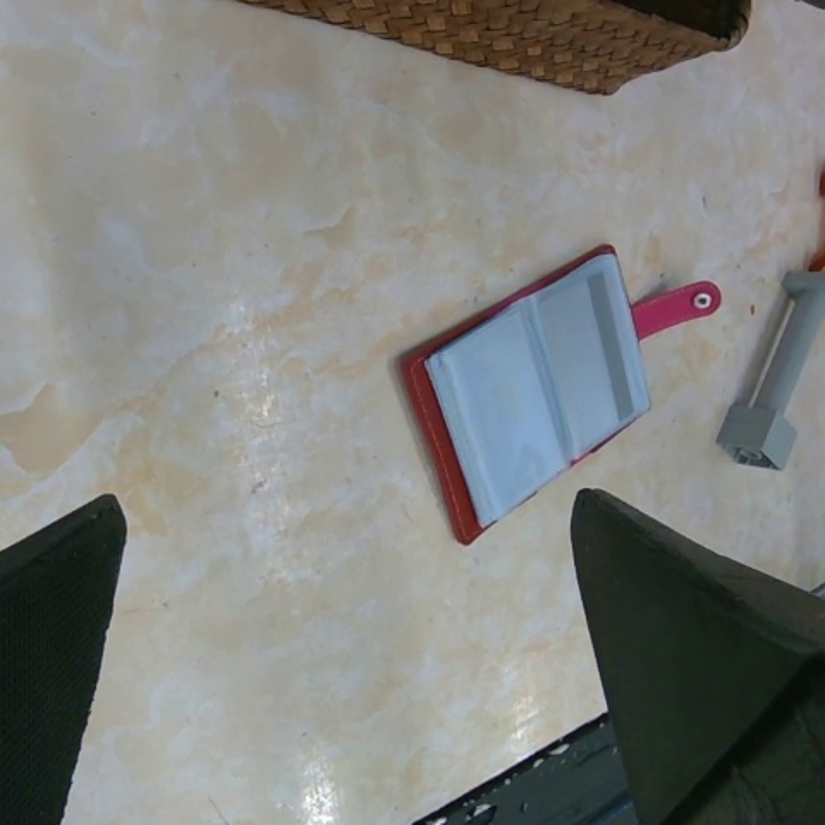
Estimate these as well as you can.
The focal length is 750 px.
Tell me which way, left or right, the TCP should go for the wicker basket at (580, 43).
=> right
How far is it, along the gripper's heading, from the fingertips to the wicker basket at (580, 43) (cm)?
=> 26.6cm
